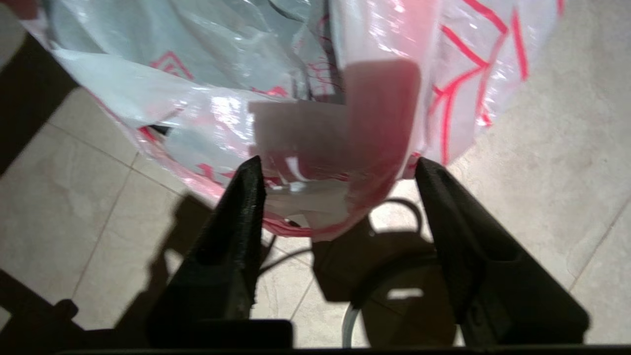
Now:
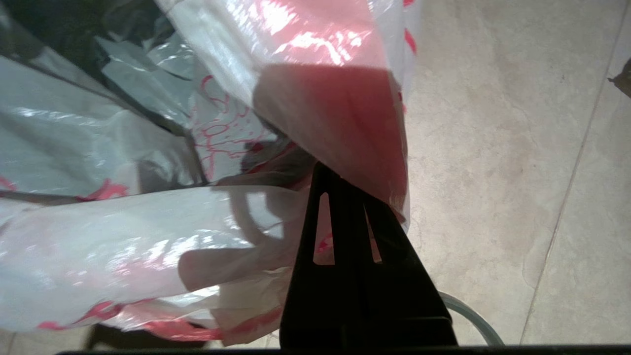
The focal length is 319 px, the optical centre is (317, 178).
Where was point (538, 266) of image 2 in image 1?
[583, 257]
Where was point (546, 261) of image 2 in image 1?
[594, 254]
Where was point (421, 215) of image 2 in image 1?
[478, 189]
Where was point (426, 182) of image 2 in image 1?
[490, 158]
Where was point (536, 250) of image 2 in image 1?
[586, 242]
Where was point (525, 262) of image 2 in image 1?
[571, 251]
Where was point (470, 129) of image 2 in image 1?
[546, 114]
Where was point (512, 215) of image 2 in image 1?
[570, 205]
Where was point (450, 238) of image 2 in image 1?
[502, 215]
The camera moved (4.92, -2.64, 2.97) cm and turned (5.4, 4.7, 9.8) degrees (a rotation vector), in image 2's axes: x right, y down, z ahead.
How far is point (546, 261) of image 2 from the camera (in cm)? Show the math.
Match in image 1: (594, 254)
Lens distortion: small
With the camera's turn undone = (594, 254) rotated by (-5.4, -4.7, -9.8) degrees = (567, 236)
Disparity in y = 236 - 261 = -25 px
Pixels from centre = 236 - 178 = 58 px
Depth = (focal length * move down - pixels from centre * move ahead) / disparity = (319 * (-2.64) - 58 * 2.97) / (-25) = (-842.16 - 172.26) / (-25) = -1014.42 / (-25) = 40.6 cm
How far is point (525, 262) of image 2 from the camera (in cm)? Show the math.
Match in image 1: (571, 251)
Lens distortion: small
With the camera's turn undone = (571, 251) rotated by (-5.4, -4.7, -9.8) degrees = (546, 237)
Disparity in y = 237 - 262 = -25 px
Pixels from centre = 237 - 178 = 59 px
Depth = (focal length * move down - pixels from centre * move ahead) / disparity = (319 * (-2.64) - 59 * 2.97) / (-25) = (-842.16 - 175.23) / (-25) = -1017.39 / (-25) = 40.7 cm
